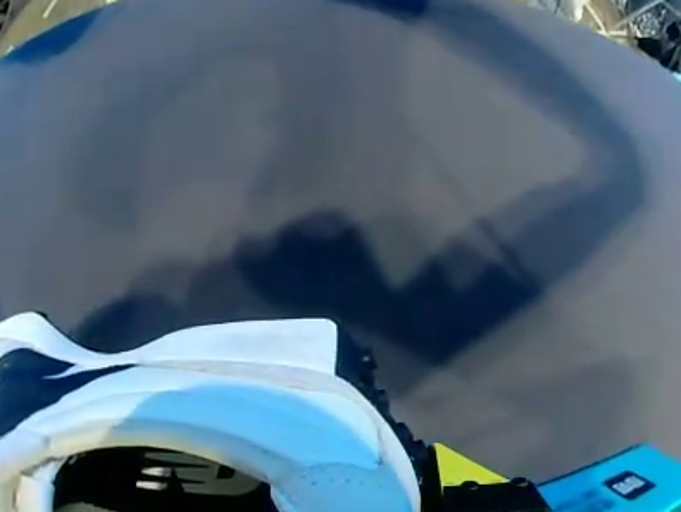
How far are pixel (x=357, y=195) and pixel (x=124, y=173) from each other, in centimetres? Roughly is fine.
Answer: 24 cm
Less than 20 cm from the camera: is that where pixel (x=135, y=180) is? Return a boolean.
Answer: false
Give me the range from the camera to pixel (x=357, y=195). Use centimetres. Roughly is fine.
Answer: 33 cm
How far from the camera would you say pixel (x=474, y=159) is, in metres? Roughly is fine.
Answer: 0.35 m
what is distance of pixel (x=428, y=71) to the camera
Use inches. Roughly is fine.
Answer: 14 in
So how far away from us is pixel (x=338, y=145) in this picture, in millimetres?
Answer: 333 mm
